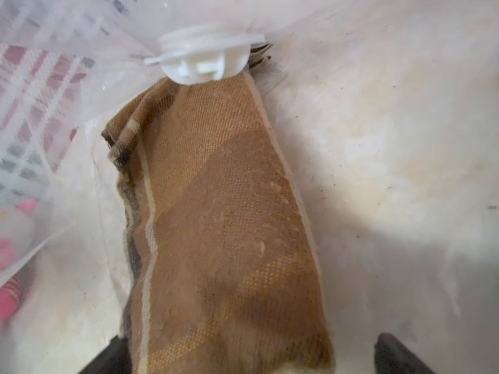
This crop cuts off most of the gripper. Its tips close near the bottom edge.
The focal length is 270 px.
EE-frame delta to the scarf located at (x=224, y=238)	Left 0.6 in / up 0.0 in / forward 2.8 in
